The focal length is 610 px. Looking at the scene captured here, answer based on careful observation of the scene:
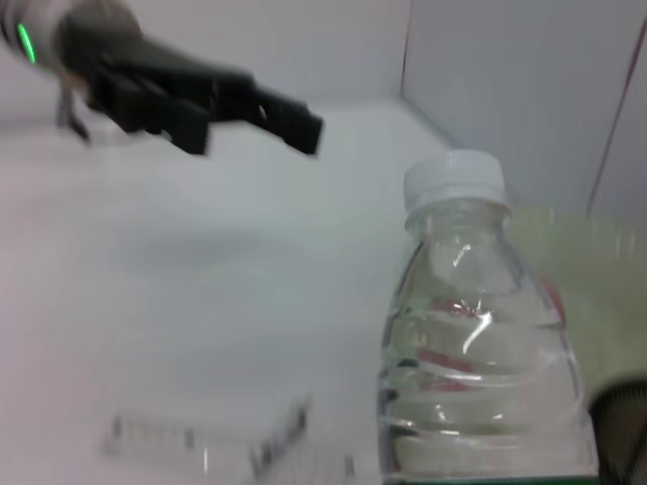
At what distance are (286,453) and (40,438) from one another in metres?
0.153

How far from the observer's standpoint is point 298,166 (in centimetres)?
71.6

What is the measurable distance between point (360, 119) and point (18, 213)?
0.446m

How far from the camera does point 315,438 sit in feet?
1.286

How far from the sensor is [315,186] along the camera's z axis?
678 millimetres

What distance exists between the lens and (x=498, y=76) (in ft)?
2.156

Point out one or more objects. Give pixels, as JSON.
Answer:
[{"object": "bottle", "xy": [475, 345]}]

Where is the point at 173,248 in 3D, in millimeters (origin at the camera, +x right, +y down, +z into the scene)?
(-144, 4, 564)

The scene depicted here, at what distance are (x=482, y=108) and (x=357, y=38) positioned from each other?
226 mm

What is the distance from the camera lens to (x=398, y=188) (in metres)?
0.683

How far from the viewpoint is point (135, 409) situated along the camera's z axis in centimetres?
40.4

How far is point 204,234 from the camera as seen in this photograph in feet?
1.916

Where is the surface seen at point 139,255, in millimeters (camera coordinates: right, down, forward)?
(-172, 10, 552)

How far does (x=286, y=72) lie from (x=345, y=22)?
100 mm

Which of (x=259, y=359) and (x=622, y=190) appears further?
(x=622, y=190)

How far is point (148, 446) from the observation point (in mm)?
381

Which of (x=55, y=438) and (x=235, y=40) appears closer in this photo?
(x=55, y=438)

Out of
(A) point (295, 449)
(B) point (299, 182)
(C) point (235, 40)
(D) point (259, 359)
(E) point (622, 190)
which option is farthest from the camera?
(C) point (235, 40)
